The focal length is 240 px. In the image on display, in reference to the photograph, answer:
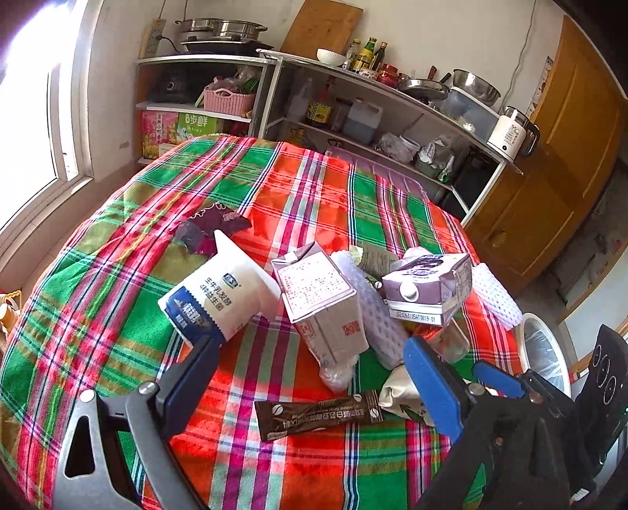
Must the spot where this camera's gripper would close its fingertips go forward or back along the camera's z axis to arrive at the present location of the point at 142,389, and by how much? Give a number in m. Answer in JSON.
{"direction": "back", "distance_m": 0.070}

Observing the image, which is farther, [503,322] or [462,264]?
[503,322]

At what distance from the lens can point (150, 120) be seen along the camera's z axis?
0.837 m

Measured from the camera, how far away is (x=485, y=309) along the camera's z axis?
0.908ft

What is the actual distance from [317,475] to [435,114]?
1011 millimetres

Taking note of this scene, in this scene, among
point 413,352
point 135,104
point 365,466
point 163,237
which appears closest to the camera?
point 413,352

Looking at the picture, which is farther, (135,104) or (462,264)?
(135,104)

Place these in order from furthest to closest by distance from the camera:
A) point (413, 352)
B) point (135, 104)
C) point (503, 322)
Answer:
point (135, 104)
point (503, 322)
point (413, 352)

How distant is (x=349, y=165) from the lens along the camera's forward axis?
40.1cm

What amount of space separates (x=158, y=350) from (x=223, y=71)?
114.0 centimetres

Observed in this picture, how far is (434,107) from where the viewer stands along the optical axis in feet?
2.297

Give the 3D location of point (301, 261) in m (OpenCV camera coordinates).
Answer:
(-0.006, -0.005, 0.151)

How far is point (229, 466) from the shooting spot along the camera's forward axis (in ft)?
0.336

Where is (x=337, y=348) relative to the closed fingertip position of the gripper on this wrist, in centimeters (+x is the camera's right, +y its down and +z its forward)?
(1.6, 1.1, 0.4)

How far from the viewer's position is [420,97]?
727 mm

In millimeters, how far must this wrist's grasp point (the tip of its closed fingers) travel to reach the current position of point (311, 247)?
59

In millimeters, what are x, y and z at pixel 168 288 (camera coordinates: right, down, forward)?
(-114, 15, 170)

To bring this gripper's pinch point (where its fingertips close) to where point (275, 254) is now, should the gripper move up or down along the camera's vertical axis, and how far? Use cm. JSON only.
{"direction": "up", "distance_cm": 5.0}

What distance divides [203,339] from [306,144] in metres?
1.261

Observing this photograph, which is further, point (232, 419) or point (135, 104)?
point (135, 104)

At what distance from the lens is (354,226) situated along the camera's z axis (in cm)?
30.7

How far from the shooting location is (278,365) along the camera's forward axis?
16.0 cm

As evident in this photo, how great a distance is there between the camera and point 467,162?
40.89 inches

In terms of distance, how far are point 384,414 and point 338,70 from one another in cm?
93.5

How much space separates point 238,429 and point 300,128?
1285mm

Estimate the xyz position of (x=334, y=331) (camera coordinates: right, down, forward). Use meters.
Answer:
(0.013, 0.033, 0.127)

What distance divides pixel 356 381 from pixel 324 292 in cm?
9.0
